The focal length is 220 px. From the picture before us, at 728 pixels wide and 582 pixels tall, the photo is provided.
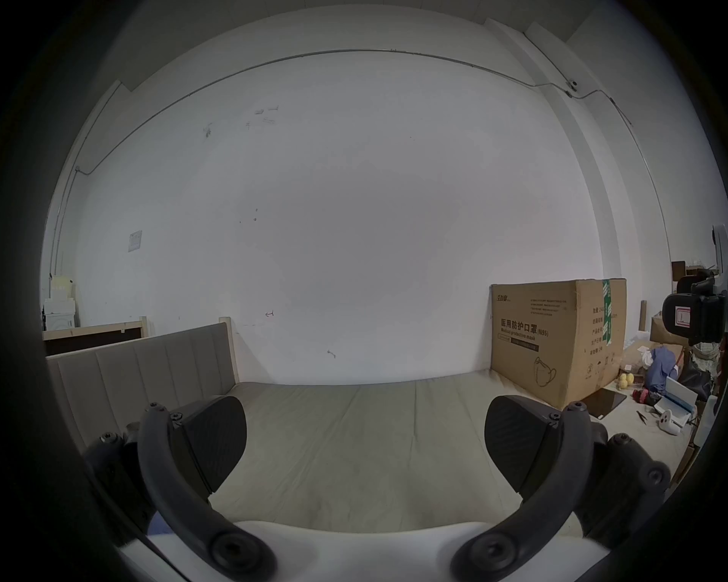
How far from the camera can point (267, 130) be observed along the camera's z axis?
1.126m

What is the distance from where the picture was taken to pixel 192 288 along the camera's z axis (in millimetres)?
1108

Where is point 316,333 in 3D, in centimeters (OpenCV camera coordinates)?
(-25.4, 22.8, 111.3)

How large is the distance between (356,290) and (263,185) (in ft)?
2.828

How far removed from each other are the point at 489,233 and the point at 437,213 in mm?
346

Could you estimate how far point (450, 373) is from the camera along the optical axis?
1105 millimetres

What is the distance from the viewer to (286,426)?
66.4 centimetres

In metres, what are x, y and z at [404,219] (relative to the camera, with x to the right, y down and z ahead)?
(0.219, -0.389, 1.117)

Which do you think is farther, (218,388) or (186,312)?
(186,312)

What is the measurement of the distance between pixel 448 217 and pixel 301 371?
1.185 metres

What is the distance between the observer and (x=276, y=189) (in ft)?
3.678

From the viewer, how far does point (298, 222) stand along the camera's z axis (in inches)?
44.09

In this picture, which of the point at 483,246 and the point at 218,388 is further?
the point at 483,246

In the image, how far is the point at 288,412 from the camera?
77.9 centimetres

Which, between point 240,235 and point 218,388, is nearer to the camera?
point 218,388

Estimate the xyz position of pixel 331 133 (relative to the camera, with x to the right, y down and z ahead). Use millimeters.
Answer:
(-210, -1004, 1125)

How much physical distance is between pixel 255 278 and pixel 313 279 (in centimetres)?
34.5

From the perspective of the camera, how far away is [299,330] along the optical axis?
1.113 m

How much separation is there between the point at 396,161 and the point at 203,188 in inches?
51.80

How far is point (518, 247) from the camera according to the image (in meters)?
1.105

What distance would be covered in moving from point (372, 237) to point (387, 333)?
1.686 feet
